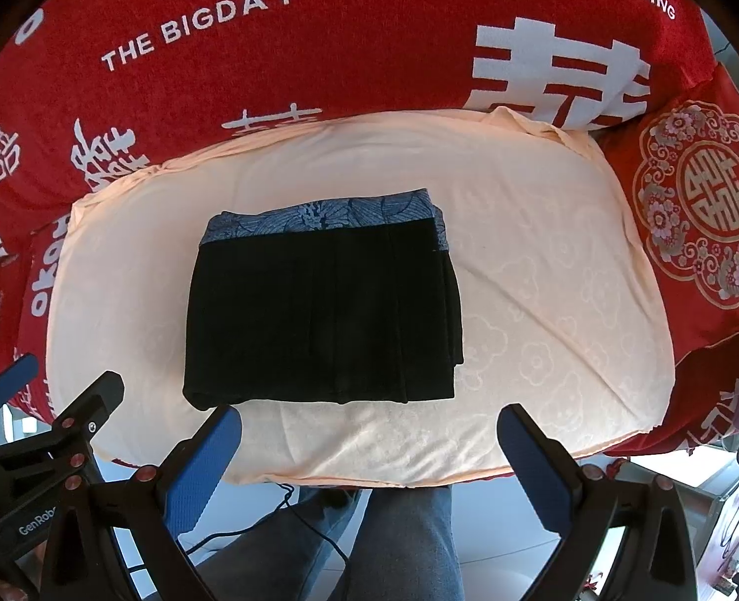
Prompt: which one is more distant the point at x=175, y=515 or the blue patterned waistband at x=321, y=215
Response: blue patterned waistband at x=321, y=215

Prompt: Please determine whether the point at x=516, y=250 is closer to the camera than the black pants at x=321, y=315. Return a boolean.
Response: false

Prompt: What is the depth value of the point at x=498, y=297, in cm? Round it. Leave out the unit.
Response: 32

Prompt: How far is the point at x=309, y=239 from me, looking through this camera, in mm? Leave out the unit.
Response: 281

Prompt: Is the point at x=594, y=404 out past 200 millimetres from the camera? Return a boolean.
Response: true

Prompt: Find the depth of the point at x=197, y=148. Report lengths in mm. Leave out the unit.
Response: 392

